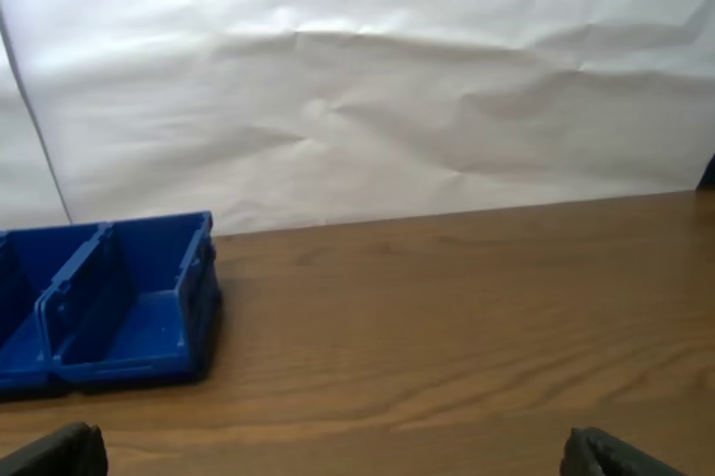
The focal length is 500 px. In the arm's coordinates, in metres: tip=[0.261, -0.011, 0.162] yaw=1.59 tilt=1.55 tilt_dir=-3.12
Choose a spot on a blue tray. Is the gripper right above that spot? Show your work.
Blue tray: at (185, 302)
Going straight down, the gripper lands: below the picture
Error right in the picture ~ -0.123 m
Error up in the picture ~ 0.226 m
Picture right, in the arm's axes = (cos(yaw), sin(yaw)) = (cos(1.59), sin(1.59)) = (-0.019, 1.000)
Picture up, in the arm's axes = (-sin(yaw), cos(yaw)) = (-1.000, -0.019)
Move = error right * picture right + error up * picture up = -0.123 * (-0.019, 1.000) + 0.226 * (-1.000, -0.019) = (-0.224, -0.127) m
New position = tip + move = (0.261, -0.011) + (-0.224, -0.127) = (0.037, -0.138) m
Distance to move = sqrt((-0.224)**2 + (-0.127)**2) = 0.257 m
Lined up (within 0.02 m)? 0.257 >= 0.02, so no
